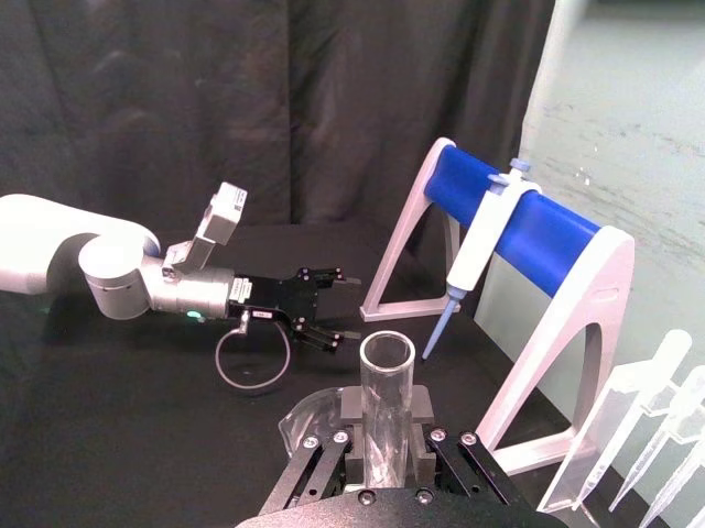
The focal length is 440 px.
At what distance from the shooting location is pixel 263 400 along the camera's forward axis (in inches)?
19.82

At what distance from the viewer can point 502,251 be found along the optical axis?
0.429 m

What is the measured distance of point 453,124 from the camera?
2.971 feet

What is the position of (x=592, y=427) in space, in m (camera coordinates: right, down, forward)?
(0.195, 0.132, 0.349)

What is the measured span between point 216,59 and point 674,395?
767mm

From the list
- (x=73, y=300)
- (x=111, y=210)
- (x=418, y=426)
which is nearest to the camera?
(x=418, y=426)

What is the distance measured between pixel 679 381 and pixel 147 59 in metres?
0.994

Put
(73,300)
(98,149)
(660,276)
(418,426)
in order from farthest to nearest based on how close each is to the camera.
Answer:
(98,149) > (660,276) > (73,300) > (418,426)

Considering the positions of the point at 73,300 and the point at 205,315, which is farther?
the point at 73,300

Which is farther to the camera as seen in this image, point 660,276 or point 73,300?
point 660,276

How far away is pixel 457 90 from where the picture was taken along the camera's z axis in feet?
2.863

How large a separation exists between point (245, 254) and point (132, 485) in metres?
0.466

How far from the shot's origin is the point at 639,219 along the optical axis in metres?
0.708

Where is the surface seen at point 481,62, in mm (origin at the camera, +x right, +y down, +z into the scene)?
(255, -398, 845)

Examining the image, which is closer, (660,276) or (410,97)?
(660,276)

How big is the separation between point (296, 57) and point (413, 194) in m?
0.385

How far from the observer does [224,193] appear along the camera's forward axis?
1.243 ft

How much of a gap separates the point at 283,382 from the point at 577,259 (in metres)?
0.355

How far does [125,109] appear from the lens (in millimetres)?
733

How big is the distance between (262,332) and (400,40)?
594 mm

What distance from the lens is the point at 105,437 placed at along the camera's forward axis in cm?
43.9

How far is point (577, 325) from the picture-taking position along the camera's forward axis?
0.356m

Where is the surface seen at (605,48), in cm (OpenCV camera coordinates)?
(43.9, -37.5, 74.4)
